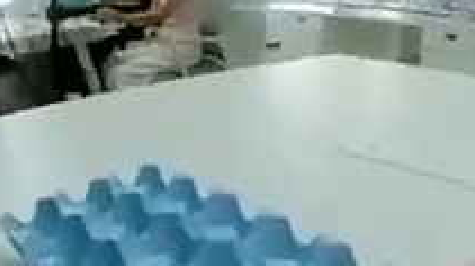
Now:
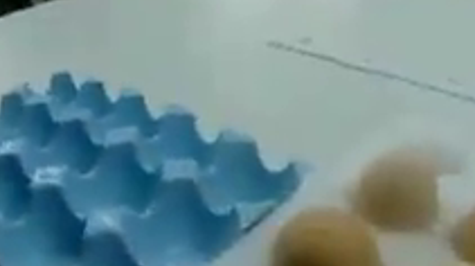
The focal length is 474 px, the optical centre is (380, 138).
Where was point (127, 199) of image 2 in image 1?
out of view
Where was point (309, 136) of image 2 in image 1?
[392, 241]
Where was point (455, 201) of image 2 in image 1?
out of view
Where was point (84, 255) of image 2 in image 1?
out of view
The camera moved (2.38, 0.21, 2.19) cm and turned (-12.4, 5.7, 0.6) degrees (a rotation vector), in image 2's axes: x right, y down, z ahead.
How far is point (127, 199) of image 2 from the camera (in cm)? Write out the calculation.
In image 1: out of view, so can't triangulate
Depth by eye ≈ 21.3 cm
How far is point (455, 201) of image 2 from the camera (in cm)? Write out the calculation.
In image 1: out of view, so can't triangulate
Depth by eye ≈ 21.8 cm
